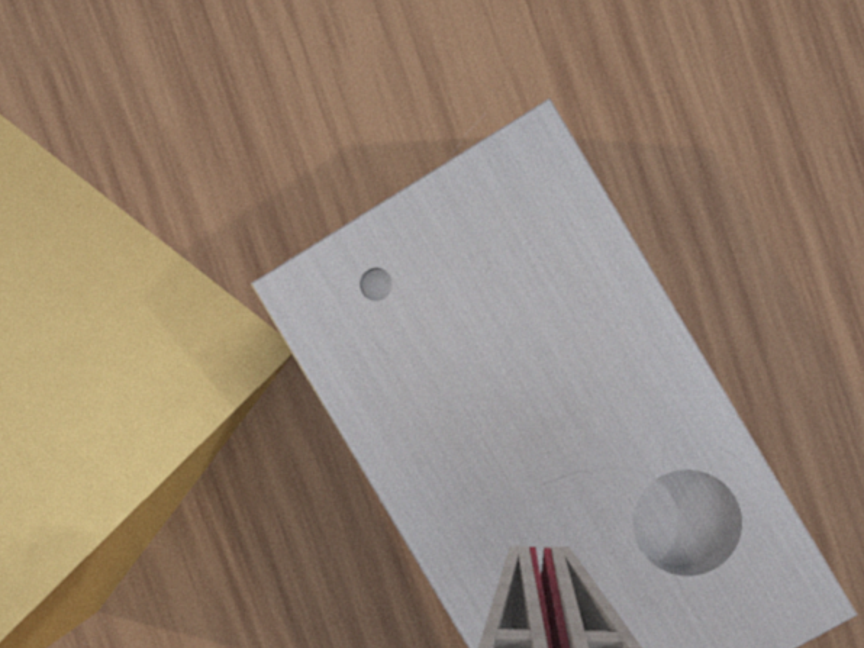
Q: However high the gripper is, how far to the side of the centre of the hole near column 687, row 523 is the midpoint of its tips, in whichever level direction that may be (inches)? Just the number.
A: 1.5
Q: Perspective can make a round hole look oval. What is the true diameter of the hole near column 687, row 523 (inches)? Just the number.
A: 1.0
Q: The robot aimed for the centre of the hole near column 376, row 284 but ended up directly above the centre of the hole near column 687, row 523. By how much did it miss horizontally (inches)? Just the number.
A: 3.5
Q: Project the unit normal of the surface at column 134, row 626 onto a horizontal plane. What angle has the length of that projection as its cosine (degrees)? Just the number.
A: 90
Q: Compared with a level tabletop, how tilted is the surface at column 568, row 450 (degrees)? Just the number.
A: 0
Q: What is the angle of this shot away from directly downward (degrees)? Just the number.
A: 5
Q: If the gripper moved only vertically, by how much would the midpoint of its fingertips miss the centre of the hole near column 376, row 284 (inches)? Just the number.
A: 2.3
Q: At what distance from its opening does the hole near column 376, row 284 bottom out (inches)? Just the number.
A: 0.2
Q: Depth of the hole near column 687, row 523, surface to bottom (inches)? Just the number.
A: 0.3
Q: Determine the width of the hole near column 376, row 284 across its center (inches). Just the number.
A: 0.3
